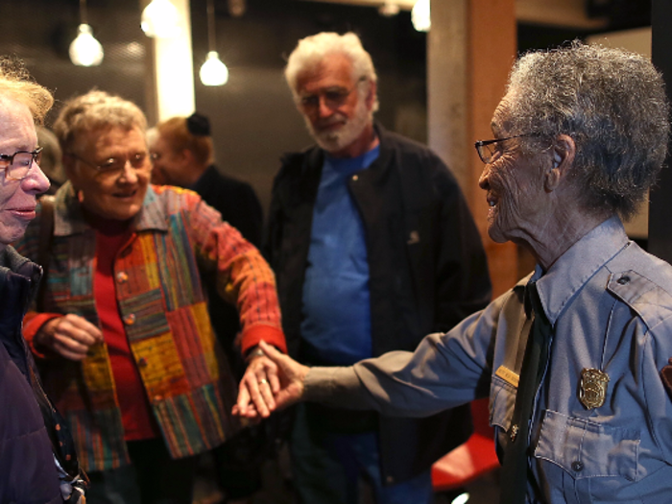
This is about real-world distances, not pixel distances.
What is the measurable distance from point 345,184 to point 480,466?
1322 mm

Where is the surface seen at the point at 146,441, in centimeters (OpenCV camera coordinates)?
(-61, 61, 208)

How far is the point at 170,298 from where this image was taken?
2.06 metres

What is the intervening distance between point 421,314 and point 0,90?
5.21 ft

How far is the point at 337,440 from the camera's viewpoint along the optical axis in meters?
2.46

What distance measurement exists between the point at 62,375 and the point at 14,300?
2.75 feet

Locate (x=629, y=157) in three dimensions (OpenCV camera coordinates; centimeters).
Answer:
(58, -19, 127)

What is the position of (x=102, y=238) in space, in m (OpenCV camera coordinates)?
(-0.75, -0.04, 2.06)

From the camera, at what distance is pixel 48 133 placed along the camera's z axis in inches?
103

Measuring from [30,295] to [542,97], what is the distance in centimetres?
112

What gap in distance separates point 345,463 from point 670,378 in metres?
1.58

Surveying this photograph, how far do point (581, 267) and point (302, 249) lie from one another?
1.37 metres

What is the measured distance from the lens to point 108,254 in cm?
205

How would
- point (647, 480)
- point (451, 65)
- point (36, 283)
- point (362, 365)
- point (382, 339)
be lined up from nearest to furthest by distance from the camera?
1. point (647, 480)
2. point (36, 283)
3. point (362, 365)
4. point (382, 339)
5. point (451, 65)

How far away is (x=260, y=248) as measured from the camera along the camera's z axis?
10.1ft

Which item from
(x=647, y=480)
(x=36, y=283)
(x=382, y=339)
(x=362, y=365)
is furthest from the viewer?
(x=382, y=339)

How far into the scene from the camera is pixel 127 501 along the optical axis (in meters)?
2.02

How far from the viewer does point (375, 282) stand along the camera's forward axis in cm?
236

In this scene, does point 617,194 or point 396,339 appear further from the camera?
point 396,339

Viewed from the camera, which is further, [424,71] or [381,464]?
[424,71]

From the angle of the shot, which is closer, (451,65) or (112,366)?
(112,366)

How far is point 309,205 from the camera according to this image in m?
2.57

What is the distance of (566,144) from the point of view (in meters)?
1.28
